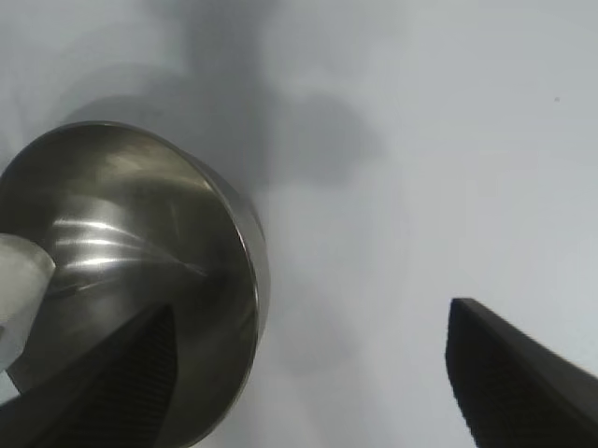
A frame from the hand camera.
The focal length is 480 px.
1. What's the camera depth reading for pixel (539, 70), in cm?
29.0 centimeters.
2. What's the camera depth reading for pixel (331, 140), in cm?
32.6 centimeters.
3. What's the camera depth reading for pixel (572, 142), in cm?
28.8 centimeters.
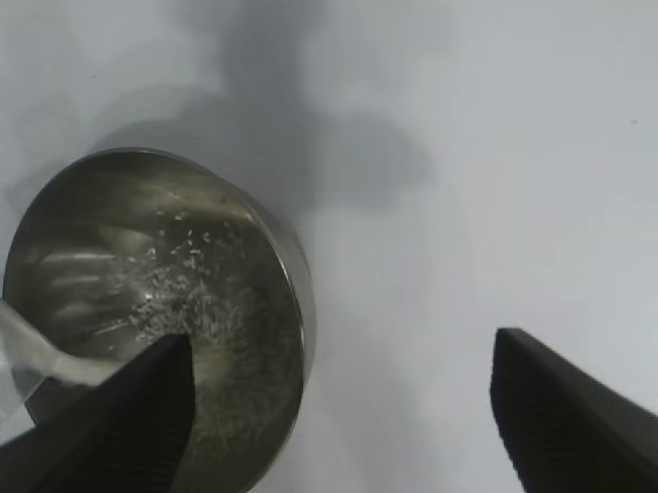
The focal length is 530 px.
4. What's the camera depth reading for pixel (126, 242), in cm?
35.1 centimeters.
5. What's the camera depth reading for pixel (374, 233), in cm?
33.1 centimeters.
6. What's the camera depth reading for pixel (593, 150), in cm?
29.3 centimeters.
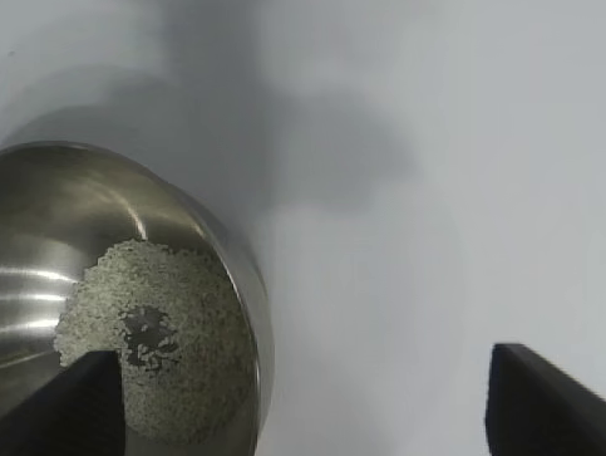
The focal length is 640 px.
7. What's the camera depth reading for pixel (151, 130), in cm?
36.4 centimeters.
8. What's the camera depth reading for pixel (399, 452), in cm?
32.6 centimeters.
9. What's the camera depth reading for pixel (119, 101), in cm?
37.0 centimeters.
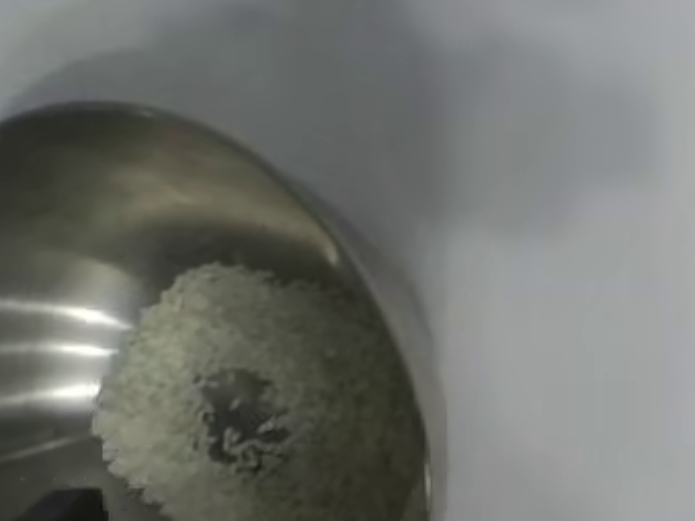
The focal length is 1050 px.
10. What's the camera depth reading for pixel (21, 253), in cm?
34.3 centimeters.
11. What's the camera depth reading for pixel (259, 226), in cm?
35.6 centimeters.
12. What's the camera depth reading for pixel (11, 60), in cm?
40.7 centimeters.
